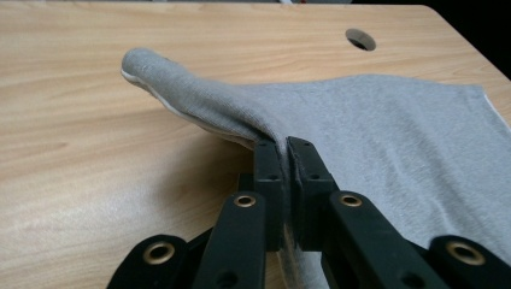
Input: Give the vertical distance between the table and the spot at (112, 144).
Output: 0.0 cm
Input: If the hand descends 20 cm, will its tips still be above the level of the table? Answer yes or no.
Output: no
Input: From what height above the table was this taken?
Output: 19.6 cm
